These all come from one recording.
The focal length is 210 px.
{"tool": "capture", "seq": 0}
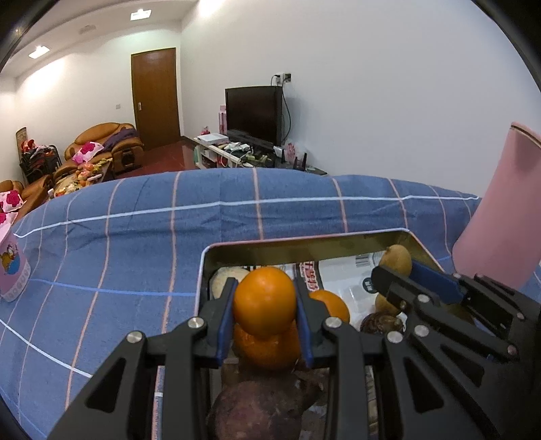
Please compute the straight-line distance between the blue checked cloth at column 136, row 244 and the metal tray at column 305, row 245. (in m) 0.17
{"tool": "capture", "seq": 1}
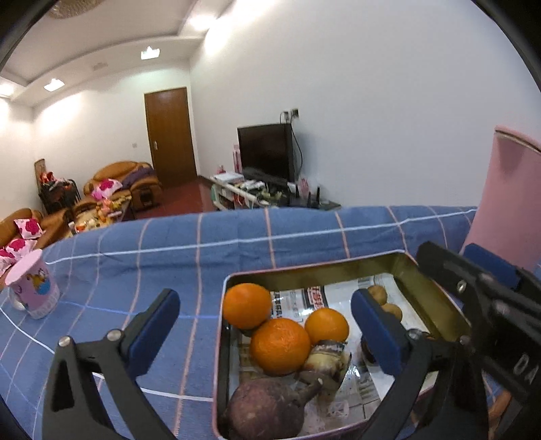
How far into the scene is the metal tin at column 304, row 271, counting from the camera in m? 0.20
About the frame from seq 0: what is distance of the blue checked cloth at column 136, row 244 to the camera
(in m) 0.19
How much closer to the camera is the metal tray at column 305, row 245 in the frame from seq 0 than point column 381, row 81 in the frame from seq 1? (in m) 0.58
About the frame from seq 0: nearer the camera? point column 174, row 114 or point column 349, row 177 point column 349, row 177
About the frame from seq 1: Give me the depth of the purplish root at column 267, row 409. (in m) 0.08
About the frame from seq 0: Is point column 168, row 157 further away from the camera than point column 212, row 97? Yes.
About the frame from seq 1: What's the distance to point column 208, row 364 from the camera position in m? 0.15
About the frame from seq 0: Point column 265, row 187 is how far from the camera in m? 0.21
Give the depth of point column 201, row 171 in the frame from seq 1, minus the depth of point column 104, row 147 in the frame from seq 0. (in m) 1.74
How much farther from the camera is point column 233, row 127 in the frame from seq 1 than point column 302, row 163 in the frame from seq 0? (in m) 1.07
